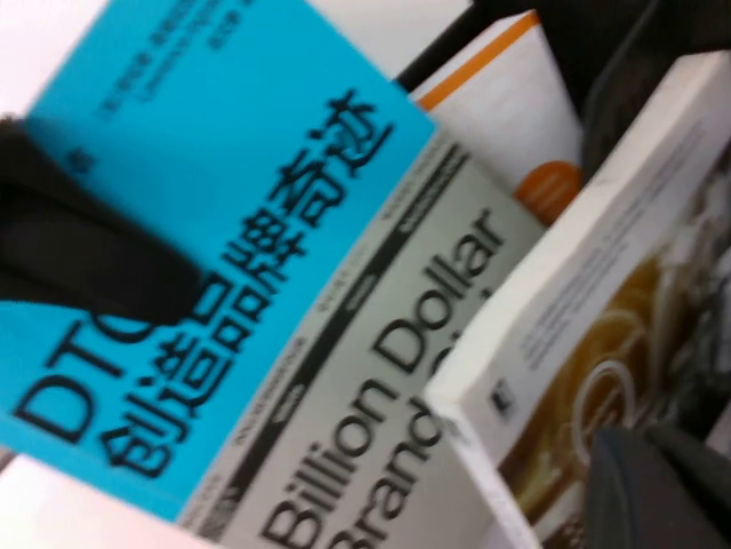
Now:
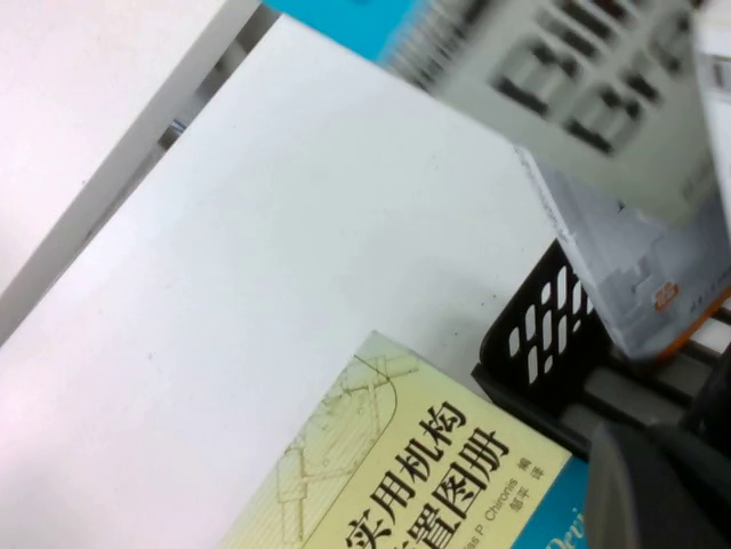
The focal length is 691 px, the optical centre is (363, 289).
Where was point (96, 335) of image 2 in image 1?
out of view
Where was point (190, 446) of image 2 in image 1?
out of view
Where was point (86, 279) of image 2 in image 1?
out of view
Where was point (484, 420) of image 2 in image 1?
out of view
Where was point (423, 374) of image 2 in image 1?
out of view
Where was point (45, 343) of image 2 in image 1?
out of view
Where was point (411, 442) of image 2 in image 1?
out of view
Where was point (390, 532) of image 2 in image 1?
out of view
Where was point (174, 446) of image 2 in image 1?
out of view
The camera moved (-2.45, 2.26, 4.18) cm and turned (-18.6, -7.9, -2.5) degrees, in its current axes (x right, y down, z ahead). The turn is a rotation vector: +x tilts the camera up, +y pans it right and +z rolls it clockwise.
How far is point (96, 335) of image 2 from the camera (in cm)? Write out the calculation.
Match in image 1: out of view, so can't triangulate
Depth by eye ≈ 55.5 cm
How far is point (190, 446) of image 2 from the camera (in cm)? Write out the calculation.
Match in image 1: out of view, so can't triangulate
Depth by eye ≈ 46.5 cm
